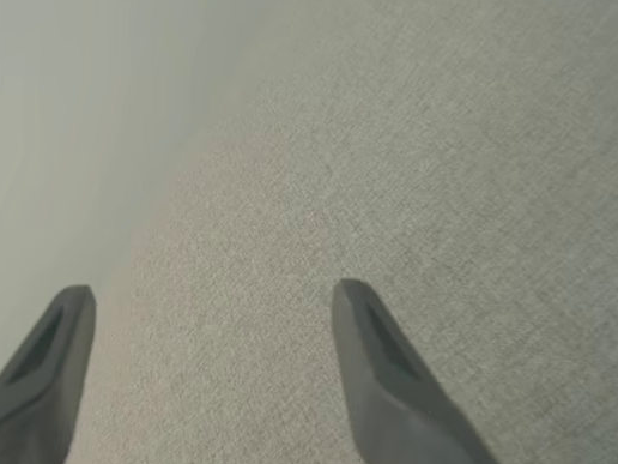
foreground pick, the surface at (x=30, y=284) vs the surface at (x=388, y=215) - the surface at (x=388, y=215)
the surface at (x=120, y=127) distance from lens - 72.6 centimetres
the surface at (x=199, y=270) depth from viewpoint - 33.4 centimetres
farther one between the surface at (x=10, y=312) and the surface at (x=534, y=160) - the surface at (x=10, y=312)
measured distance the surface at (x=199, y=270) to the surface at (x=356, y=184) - 12.8 centimetres
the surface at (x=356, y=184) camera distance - 24.4 centimetres
